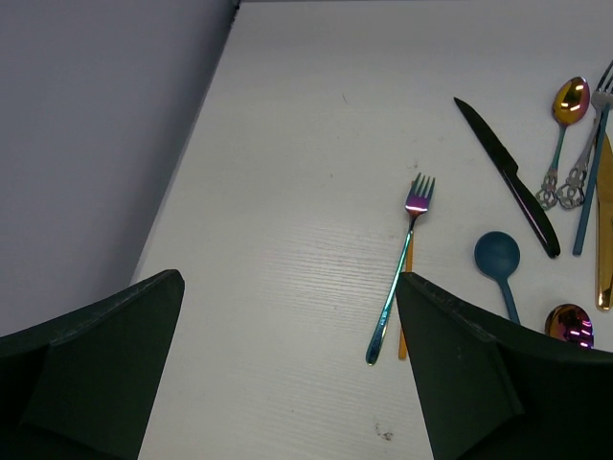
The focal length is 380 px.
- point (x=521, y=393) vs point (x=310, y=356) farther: point (x=310, y=356)
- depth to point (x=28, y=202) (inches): 12.5
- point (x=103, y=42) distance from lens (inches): 14.7
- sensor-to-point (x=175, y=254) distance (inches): 16.7
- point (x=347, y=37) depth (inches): 20.5
